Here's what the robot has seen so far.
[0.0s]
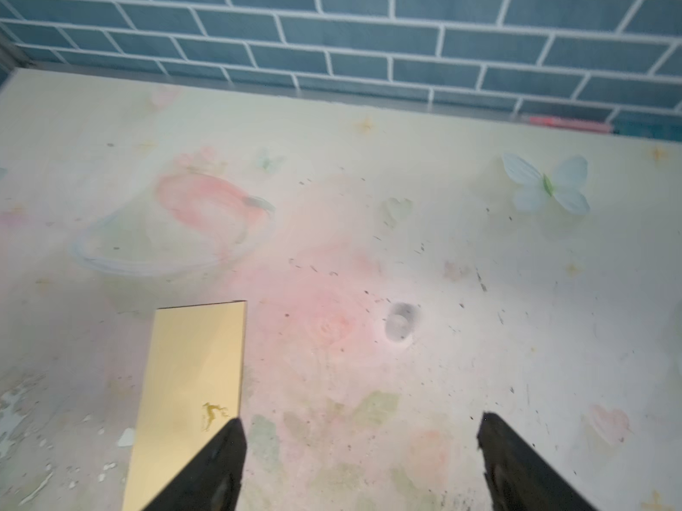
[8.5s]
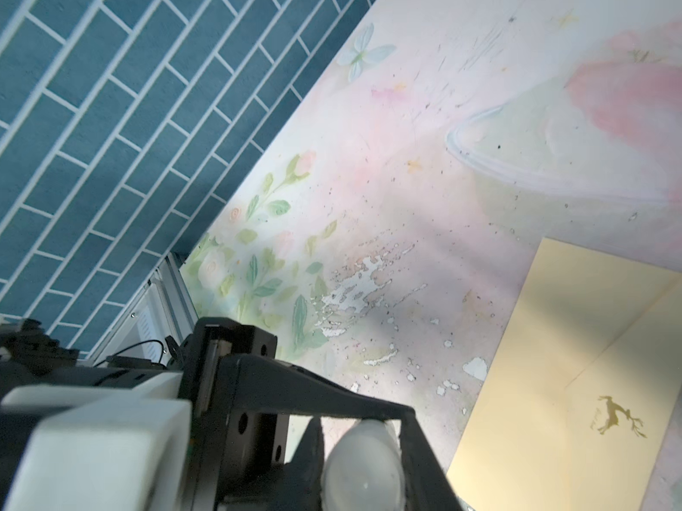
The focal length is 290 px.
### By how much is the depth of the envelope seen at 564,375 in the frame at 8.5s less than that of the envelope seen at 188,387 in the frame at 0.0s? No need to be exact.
9 cm

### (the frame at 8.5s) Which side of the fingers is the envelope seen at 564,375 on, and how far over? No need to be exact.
right by 17 cm

